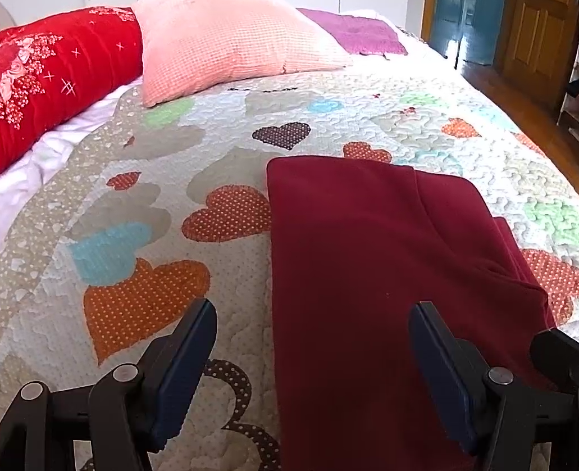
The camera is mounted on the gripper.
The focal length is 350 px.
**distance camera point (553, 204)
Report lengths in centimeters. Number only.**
33.0

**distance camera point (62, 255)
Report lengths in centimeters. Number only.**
29.8

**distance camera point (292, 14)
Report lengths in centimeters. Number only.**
59.7

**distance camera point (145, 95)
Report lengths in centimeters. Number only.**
52.2

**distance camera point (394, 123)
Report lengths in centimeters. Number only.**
46.8

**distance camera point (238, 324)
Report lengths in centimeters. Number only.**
24.1

